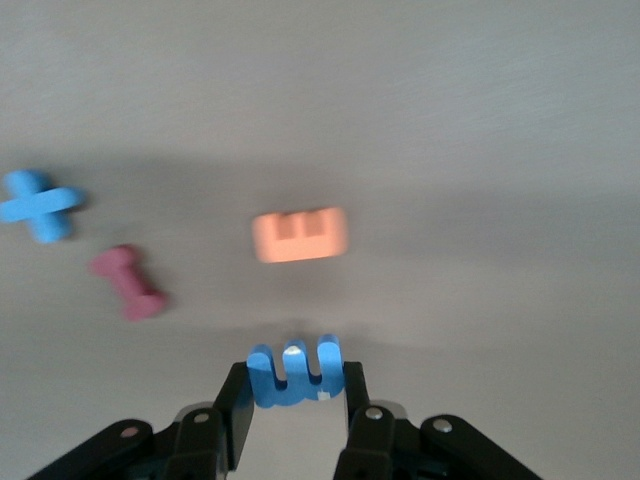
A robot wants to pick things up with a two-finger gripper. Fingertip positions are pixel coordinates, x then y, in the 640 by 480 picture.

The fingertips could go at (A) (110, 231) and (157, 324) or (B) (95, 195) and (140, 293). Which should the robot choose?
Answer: A

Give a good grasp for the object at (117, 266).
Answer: [[127, 200], [139, 352]]

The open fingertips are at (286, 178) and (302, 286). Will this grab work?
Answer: Yes

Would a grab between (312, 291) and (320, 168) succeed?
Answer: Yes

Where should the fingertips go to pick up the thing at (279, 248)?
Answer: [[294, 183], [306, 280]]

